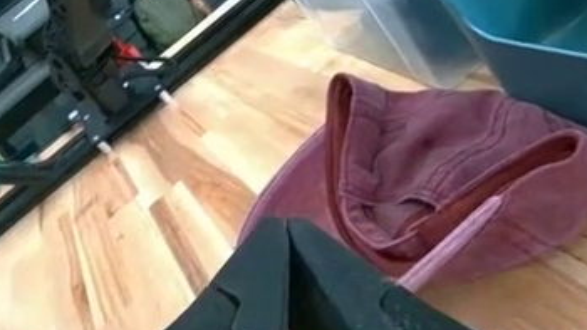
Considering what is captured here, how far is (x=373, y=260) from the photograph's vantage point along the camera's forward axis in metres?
0.333

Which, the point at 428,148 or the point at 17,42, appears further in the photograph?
the point at 17,42

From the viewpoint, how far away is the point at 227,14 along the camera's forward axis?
2.651ft

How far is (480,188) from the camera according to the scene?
0.292 metres

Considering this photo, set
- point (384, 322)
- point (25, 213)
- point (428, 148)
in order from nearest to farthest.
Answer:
point (384, 322)
point (428, 148)
point (25, 213)

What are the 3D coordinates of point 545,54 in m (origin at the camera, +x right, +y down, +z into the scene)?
(0.128, -0.057, 0.290)

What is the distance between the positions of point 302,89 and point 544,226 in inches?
12.79

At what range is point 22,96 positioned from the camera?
103.0 cm

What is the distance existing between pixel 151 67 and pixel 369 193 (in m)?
0.507

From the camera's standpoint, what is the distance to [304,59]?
60.9 cm

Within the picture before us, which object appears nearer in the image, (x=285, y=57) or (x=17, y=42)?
(x=285, y=57)

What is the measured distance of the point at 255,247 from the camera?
0.293ft

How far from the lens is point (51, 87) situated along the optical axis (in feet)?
3.496

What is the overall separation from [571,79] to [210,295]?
0.897 ft

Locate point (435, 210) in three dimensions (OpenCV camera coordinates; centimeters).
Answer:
(7.7, 2.5, 31.2)

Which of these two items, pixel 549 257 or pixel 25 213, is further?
pixel 25 213

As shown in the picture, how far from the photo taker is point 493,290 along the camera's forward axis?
29.7 cm

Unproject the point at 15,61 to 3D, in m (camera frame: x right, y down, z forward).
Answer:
(-0.599, -0.224, 1.121)

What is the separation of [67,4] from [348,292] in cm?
61.8

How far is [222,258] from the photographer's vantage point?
42.8 centimetres

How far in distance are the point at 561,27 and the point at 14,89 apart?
974 mm

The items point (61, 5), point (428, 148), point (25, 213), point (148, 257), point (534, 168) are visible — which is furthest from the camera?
point (25, 213)

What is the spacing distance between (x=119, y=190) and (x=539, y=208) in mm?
471
